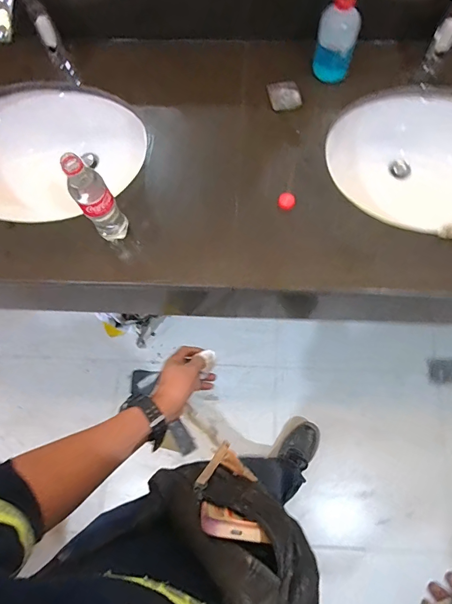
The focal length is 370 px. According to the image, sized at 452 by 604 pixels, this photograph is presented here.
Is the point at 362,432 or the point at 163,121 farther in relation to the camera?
the point at 362,432

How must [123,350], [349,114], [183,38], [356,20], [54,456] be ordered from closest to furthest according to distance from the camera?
[54,456] < [356,20] < [349,114] < [183,38] < [123,350]

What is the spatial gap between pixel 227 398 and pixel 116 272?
832 mm

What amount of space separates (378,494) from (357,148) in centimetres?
113.9

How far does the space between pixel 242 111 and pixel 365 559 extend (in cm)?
141.5

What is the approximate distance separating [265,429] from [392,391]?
0.496 meters

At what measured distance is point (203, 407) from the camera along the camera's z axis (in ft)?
4.603

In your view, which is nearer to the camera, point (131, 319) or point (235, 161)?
point (235, 161)

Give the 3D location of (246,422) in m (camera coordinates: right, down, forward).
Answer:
(0.080, 0.462, 1.401)

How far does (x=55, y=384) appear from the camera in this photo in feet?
5.001

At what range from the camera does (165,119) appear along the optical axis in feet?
2.655

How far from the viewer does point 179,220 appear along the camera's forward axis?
2.418 feet

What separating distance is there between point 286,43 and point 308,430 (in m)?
1.089

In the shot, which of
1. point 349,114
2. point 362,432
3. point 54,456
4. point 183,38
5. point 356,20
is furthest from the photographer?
point 362,432

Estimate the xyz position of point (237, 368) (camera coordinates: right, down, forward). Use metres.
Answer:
(0.046, 0.261, 1.420)

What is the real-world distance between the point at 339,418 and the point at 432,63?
3.606 ft

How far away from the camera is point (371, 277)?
0.700 m

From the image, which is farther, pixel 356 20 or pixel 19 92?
pixel 19 92

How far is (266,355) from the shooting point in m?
1.420

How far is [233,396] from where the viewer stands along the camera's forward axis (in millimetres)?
1415

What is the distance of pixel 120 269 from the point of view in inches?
28.70

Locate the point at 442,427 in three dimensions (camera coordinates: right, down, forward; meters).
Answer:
(0.782, 0.455, 1.298)

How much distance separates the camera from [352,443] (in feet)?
4.405
